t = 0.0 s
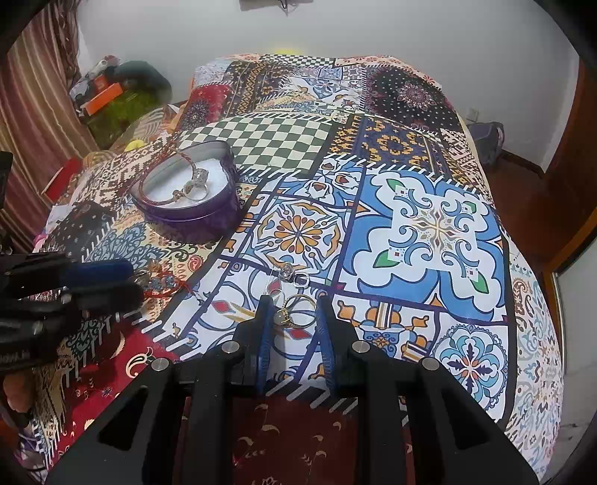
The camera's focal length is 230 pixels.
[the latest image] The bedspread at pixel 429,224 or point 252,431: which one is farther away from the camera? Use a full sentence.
Of the bedspread at pixel 429,224 and point 252,431, the one farther from the camera is the bedspread at pixel 429,224.
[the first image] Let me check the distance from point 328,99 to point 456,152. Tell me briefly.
Straight-line distance, point 328,99 to point 456,152: 31.7 centimeters.
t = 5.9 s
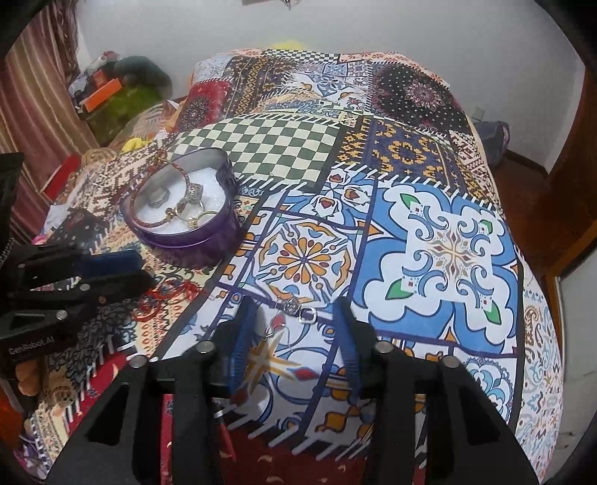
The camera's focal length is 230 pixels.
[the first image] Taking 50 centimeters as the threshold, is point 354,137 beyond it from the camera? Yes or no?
No.
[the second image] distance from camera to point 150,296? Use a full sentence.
Point 150,296 has a depth from the camera of 13.0 centimeters.
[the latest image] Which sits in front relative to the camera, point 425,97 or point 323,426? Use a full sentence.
Of point 425,97 and point 323,426, nearest the camera position is point 323,426.
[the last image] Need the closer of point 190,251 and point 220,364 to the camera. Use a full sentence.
The nearer to the camera, of point 190,251 and point 220,364, is point 220,364.
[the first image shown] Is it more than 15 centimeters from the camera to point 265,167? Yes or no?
Yes.
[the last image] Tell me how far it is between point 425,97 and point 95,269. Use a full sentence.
Going straight from point 425,97 to point 95,269 covers 64.8 centimeters.
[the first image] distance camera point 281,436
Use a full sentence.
The range from the camera to point 281,436 is 6.9 centimeters.
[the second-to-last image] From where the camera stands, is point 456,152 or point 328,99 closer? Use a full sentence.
Between point 328,99 and point 456,152, the nearer to the camera turns out to be point 456,152.
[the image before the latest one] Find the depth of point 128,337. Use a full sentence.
Measured from the camera, point 128,337 is 10.3 centimeters away.
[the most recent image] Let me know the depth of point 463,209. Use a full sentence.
The estimated depth of point 463,209 from the camera is 15.0 centimeters.
